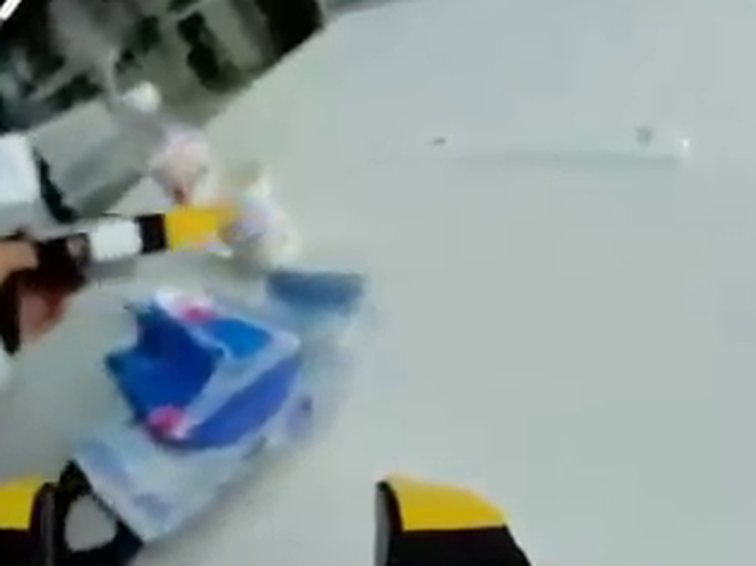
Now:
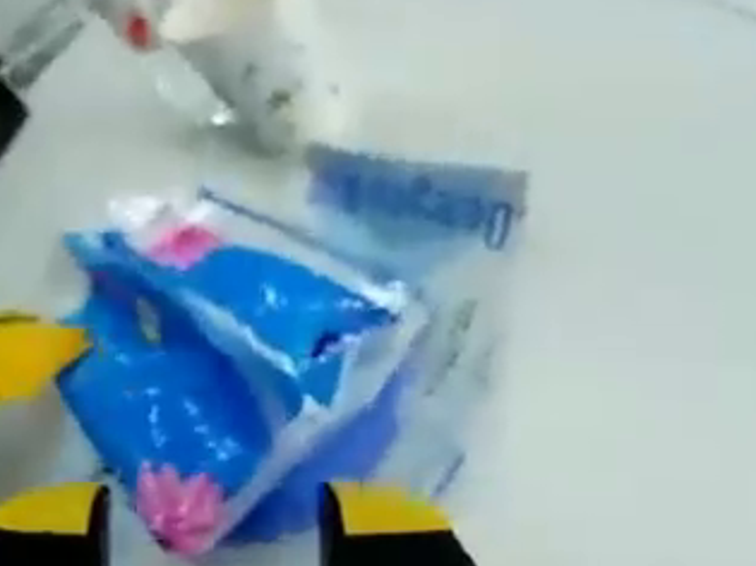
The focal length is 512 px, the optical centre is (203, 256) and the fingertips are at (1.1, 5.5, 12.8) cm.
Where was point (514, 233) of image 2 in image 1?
[356, 310]
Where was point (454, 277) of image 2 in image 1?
[323, 334]
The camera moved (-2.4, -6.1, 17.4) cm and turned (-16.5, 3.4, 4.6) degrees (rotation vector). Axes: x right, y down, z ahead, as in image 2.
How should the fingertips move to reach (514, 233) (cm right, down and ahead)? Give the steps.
Match in image 1: (356, 310)
Lens distortion: too large to triangulate
Depth by eye: about 14.2 cm
Right of the camera: about 10.0 cm
Down from the camera: about -0.7 cm
From the fingertips = (right, down, depth) - fingertips = (10.0, -0.7, 14.2) - (1.1, 5.5, 12.8) = (8.9, -6.2, 1.4) cm
Is that point where the fingertips would close? no
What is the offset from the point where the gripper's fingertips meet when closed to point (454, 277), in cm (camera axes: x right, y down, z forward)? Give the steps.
Match in image 1: (323, 334)
Lens distortion: too large to triangulate
Depth by eye: about 15.2 cm
Right of the camera: about 8.2 cm
Down from the camera: about 0.7 cm
From the fingertips = (right, down, depth) - fingertips = (8.2, 0.7, 15.2) - (1.1, 5.5, 12.8) = (7.1, -4.8, 2.4) cm
Is that point where the fingertips would close? no
